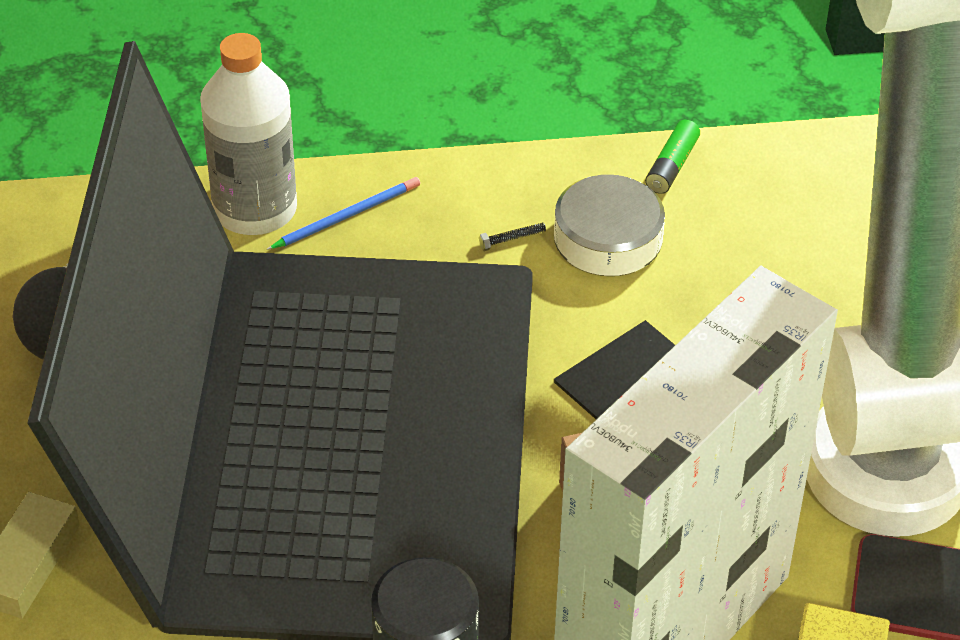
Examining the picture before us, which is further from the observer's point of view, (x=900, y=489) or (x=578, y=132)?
(x=578, y=132)

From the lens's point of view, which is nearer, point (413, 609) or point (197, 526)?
point (413, 609)

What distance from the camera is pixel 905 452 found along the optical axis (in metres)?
1.532

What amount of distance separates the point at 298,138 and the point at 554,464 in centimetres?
125.7

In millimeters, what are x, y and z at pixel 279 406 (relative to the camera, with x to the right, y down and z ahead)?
(-145, 63, 1625)

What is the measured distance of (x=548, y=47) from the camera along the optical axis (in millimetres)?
2908

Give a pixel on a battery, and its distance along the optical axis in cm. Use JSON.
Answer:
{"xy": [673, 156], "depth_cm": 179.5}

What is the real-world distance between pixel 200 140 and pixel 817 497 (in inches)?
54.36

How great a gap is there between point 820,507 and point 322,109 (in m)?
1.375

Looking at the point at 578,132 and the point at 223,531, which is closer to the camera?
the point at 223,531

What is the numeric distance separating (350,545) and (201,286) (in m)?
0.240

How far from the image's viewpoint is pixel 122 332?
1.489 meters

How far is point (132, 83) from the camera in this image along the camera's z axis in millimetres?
1565

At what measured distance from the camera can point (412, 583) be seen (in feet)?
4.544

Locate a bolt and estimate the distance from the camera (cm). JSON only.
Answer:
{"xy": [510, 235], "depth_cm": 175.0}

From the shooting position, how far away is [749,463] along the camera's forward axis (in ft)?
4.443

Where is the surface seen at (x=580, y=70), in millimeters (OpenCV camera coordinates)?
(129, -320, 2878)

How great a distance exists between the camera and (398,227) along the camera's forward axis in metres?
1.766

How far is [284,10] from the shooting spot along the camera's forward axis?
2.954 meters
